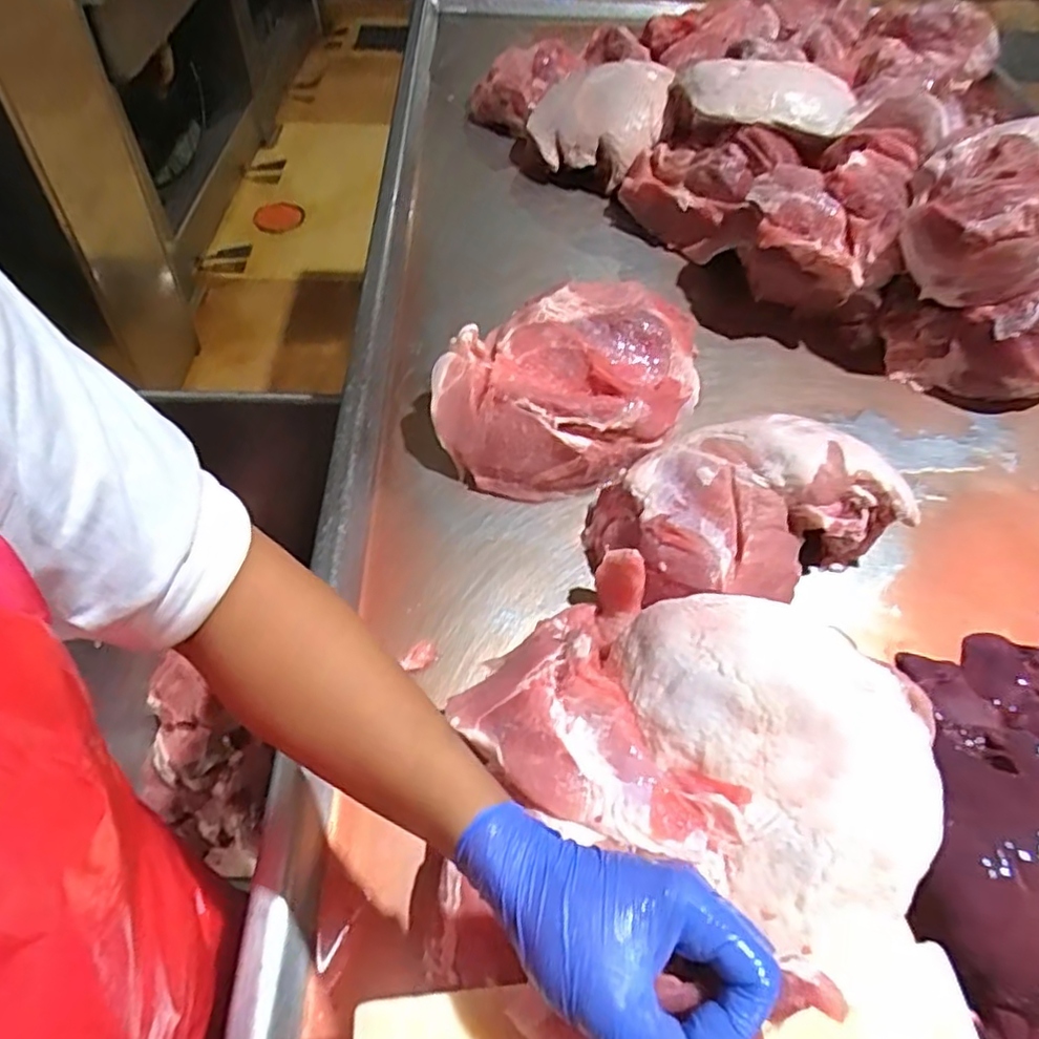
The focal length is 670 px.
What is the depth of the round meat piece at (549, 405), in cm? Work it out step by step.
Edges: (429, 389), (701, 388)
Actual span ≈ 29.1 cm
Apparent span = √((701 - 429)² + (389 - 388)²) = 272 px
Distance = focal length × actual span / apparent span = 670 × 29.1 / 272 = 71.7 cm
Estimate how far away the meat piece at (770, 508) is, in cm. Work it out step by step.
Edges: (642, 604), (887, 461)
Actual span ≈ 25.7 cm
Apparent span = √((887 - 642)² + (604 - 461)²) = 284 px
Distance = focal length × actual span / apparent span = 670 × 25.7 / 284 = 60.6 cm
